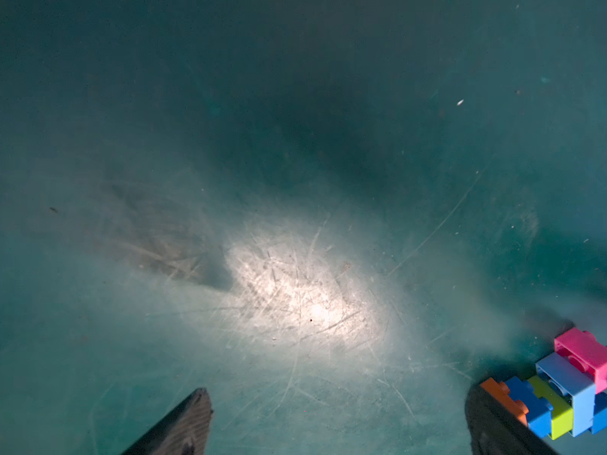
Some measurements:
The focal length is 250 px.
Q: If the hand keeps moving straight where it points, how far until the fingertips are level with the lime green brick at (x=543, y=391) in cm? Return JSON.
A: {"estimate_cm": 6.7}
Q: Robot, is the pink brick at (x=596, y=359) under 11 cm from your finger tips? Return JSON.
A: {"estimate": false}
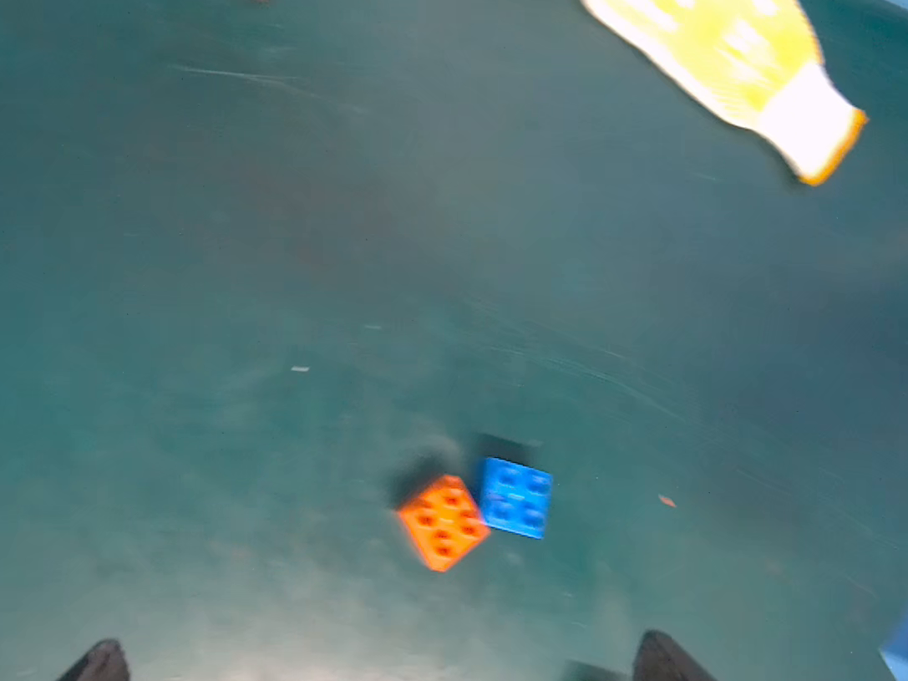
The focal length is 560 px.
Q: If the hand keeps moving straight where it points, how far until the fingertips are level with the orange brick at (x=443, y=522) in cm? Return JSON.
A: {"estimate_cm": 13.9}
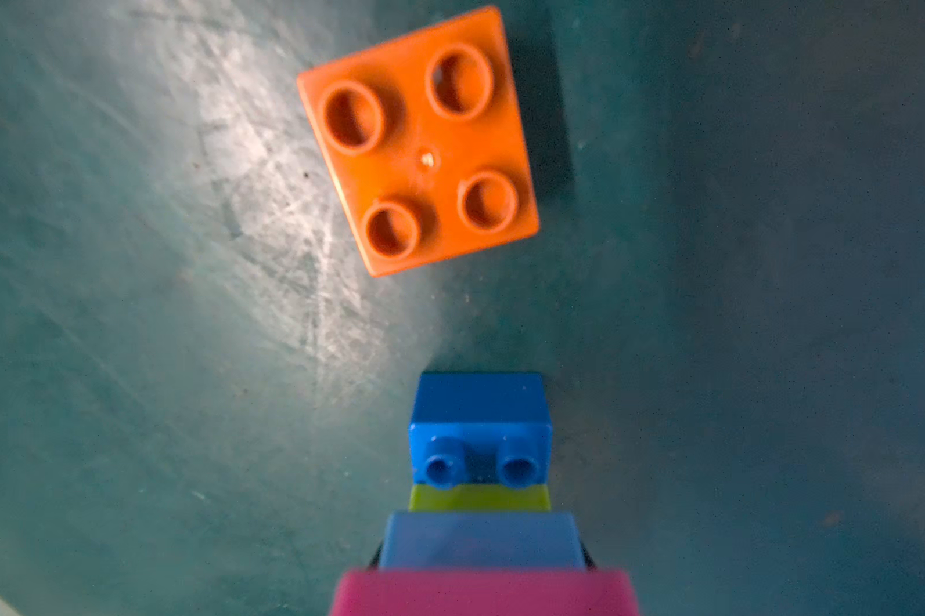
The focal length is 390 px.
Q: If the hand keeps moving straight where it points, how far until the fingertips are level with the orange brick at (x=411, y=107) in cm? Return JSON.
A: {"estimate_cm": 1.0}
